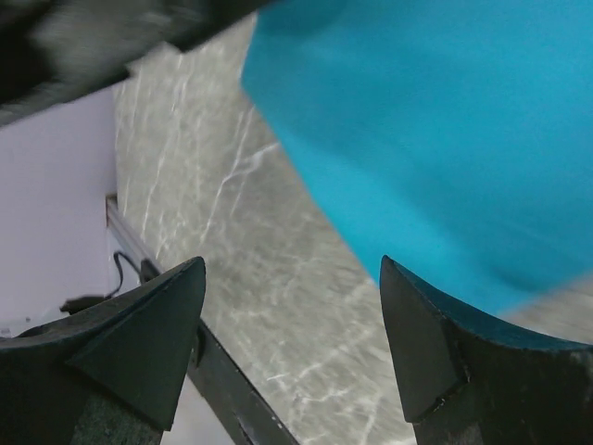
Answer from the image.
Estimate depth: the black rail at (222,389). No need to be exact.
~48 cm
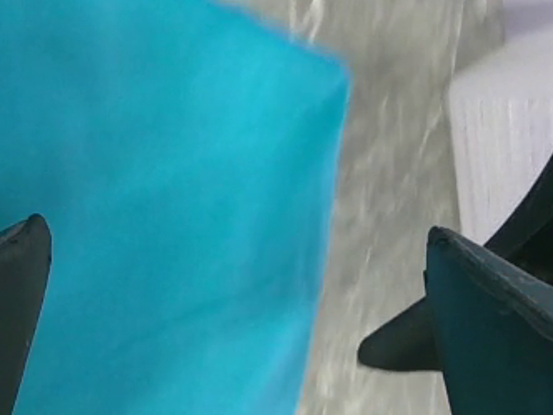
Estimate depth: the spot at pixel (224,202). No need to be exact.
~28 cm
